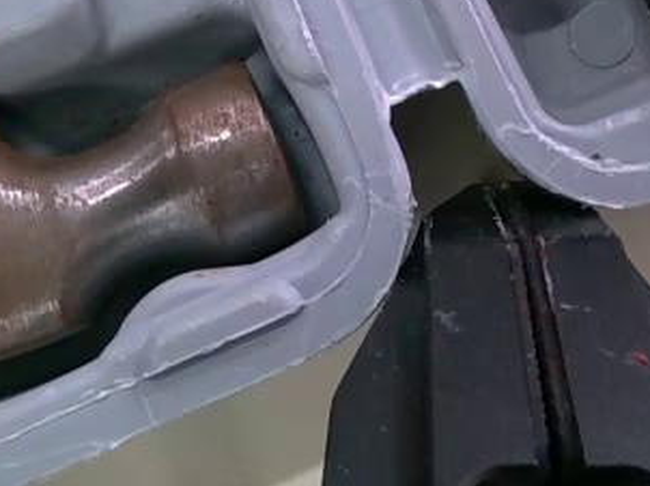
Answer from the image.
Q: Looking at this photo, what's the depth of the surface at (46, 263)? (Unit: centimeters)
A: roughly 8.8 centimeters
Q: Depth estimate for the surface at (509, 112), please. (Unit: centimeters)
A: roughly 8.3 centimeters
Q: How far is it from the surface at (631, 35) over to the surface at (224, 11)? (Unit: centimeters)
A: roughly 4.6 centimeters
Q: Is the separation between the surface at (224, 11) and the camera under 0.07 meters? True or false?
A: false
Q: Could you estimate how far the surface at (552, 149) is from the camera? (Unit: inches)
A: roughly 3.2 inches
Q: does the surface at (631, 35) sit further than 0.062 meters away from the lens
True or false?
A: true
